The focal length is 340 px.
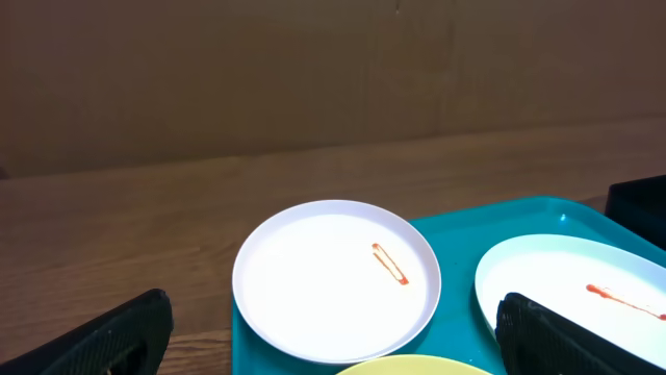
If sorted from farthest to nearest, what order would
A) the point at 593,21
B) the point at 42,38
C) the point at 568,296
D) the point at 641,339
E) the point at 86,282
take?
the point at 593,21
the point at 42,38
the point at 86,282
the point at 568,296
the point at 641,339

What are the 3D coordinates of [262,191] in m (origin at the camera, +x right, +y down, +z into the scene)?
(-0.106, 0.003, 0.497)

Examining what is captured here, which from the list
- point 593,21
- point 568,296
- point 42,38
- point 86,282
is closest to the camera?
point 568,296

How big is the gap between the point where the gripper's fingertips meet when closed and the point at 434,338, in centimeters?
21.4

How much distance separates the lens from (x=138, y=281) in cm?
34.3

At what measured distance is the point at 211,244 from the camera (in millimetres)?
393

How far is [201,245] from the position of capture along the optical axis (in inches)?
15.41

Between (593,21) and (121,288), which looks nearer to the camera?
(121,288)

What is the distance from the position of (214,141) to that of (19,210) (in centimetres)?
28.9

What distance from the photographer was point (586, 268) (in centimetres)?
32.4

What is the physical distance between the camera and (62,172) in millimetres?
586

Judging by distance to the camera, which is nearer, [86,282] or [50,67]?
[86,282]

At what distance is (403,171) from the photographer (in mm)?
535

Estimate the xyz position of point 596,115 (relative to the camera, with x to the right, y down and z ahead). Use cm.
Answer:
(54.7, -15.5, 69.9)

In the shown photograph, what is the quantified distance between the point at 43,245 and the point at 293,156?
1.189 ft

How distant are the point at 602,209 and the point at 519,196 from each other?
94mm

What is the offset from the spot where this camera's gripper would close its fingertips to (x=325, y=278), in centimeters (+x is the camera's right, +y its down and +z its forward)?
(-0.8, 5.2, 23.0)

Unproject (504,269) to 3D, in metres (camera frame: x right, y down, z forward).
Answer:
(0.163, 0.077, 0.323)

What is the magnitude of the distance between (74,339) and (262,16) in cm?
53.2

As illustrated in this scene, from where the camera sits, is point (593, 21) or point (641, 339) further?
point (593, 21)

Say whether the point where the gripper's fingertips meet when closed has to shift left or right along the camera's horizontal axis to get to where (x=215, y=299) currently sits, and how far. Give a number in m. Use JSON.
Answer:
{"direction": "left", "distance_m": 0.112}

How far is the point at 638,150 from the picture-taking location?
0.570 metres

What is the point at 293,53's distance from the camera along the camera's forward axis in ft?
1.781

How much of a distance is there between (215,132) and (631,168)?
673 millimetres

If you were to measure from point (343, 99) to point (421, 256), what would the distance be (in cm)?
35.5

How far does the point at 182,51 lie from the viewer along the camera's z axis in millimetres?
516

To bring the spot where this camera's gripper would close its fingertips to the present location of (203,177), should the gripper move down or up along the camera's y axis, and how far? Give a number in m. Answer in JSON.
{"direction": "up", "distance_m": 0.052}
